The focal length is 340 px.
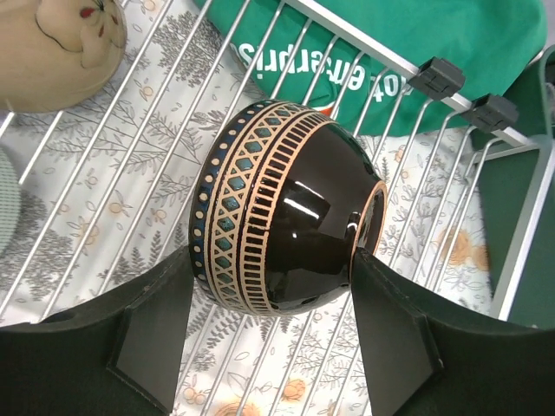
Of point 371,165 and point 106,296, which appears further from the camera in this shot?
point 371,165

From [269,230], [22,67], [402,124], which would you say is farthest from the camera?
[402,124]

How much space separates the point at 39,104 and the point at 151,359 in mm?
184

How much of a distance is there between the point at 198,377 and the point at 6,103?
22.9cm

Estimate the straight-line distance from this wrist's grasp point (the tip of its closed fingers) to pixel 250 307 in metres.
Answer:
0.025

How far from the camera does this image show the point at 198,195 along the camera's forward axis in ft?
0.440

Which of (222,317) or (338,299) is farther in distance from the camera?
(338,299)

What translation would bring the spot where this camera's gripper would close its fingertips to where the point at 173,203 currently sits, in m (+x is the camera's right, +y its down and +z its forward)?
(-0.082, -0.026, 0.123)

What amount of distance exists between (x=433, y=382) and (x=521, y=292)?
0.311 metres

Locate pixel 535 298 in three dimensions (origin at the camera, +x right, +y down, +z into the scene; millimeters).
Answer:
(227, 76, 296)

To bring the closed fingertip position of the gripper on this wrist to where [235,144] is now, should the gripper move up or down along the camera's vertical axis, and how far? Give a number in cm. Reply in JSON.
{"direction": "up", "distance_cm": 4.6}

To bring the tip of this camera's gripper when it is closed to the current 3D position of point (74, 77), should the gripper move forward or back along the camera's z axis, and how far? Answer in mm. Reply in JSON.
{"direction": "forward", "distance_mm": 44}

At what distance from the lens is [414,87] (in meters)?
0.263

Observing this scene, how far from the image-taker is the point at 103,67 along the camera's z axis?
20.4 centimetres

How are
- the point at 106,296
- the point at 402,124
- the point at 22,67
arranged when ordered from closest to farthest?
the point at 106,296 < the point at 22,67 < the point at 402,124

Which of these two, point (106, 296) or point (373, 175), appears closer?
point (106, 296)

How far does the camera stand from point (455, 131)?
0.348 m

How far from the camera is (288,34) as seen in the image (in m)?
0.259

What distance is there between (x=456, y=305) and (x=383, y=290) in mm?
20

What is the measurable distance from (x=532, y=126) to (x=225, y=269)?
0.944 feet

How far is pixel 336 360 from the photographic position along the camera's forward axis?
0.302 m

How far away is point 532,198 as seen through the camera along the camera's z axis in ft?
0.821

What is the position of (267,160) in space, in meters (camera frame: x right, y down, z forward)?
(-0.004, -0.019, 0.129)

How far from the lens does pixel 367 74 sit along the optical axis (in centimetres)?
27.1

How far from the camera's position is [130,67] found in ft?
0.825

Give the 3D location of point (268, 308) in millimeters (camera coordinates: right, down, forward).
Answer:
(-4, 42, 149)

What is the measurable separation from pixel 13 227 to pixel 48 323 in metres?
0.168
